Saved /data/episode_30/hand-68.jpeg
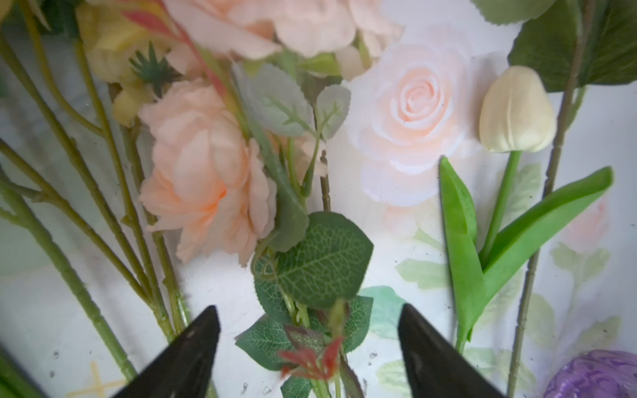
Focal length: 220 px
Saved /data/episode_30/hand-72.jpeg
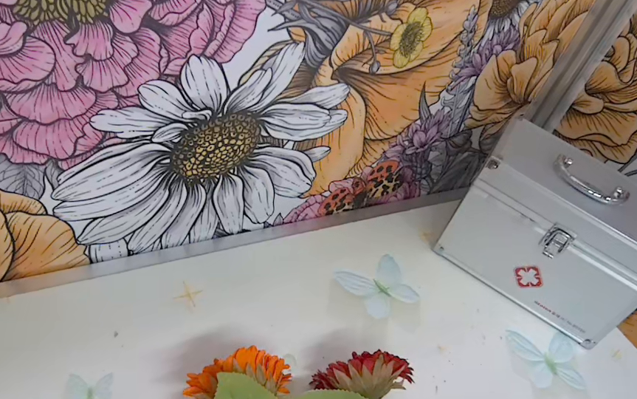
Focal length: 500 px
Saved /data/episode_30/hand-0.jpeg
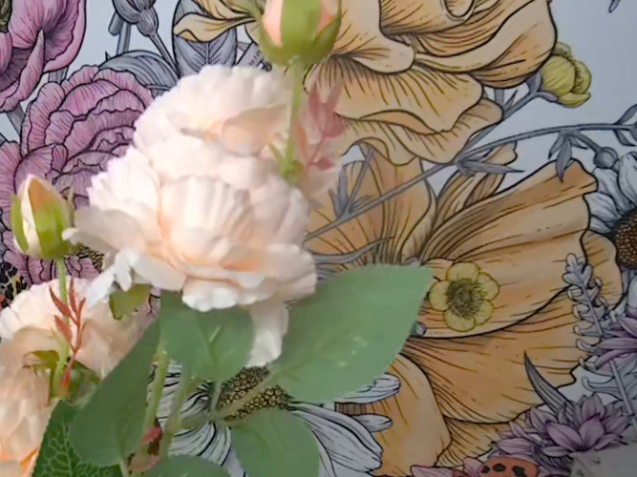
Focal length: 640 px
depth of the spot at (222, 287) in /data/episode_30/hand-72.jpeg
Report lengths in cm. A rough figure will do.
58 cm.
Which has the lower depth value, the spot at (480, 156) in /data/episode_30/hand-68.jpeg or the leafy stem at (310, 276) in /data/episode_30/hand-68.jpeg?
The leafy stem at (310, 276) in /data/episode_30/hand-68.jpeg, by the look of it.
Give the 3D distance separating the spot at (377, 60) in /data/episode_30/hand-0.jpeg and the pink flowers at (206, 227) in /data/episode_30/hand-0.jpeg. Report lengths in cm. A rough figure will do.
They're about 49 cm apart.
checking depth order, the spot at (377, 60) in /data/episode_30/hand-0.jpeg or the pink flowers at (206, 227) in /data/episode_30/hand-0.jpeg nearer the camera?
That would be the pink flowers at (206, 227) in /data/episode_30/hand-0.jpeg.
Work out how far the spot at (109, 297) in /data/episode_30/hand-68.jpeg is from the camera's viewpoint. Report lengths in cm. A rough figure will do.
It's about 12 cm away.
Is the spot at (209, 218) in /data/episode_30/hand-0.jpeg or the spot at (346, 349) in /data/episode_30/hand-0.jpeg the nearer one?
The spot at (209, 218) in /data/episode_30/hand-0.jpeg is closer.
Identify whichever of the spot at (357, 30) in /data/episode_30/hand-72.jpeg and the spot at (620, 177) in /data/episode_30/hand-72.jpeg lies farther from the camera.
It would be the spot at (620, 177) in /data/episode_30/hand-72.jpeg.
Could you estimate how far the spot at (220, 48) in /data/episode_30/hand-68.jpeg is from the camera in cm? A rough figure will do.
It's roughly 6 cm from the lens.
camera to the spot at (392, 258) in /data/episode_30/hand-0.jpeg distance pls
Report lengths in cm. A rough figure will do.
It's 70 cm away.
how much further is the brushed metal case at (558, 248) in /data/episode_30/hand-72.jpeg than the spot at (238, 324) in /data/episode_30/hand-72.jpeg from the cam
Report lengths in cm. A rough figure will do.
10 cm behind.
